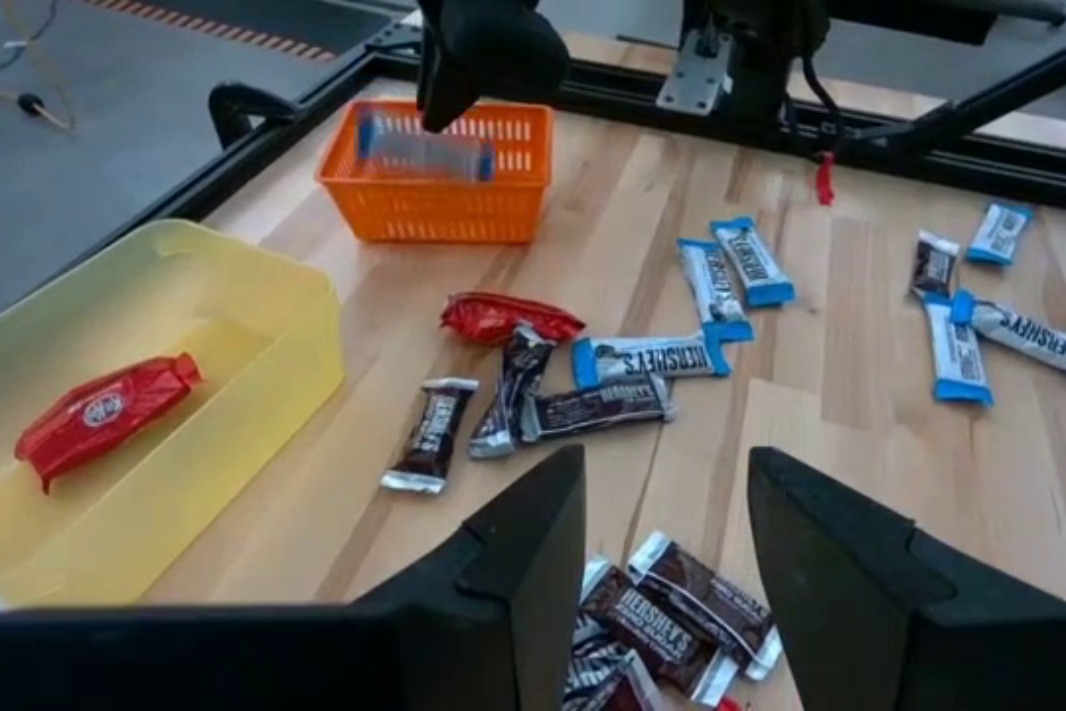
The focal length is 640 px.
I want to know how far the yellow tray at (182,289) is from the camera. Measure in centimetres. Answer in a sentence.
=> The z-distance from the camera to the yellow tray at (182,289) is 37.3 centimetres.
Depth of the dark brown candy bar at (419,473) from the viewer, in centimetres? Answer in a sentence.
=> From the lens, the dark brown candy bar at (419,473) is about 32.3 centimetres away.
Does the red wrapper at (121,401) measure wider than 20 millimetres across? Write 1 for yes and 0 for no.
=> 1
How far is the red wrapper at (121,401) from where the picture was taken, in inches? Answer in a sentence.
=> Along the camera's viewing axis, the red wrapper at (121,401) is 12.7 inches out.
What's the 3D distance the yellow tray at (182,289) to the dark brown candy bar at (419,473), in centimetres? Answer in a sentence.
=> As the crow flies, the yellow tray at (182,289) to the dark brown candy bar at (419,473) is 19.0 centimetres.
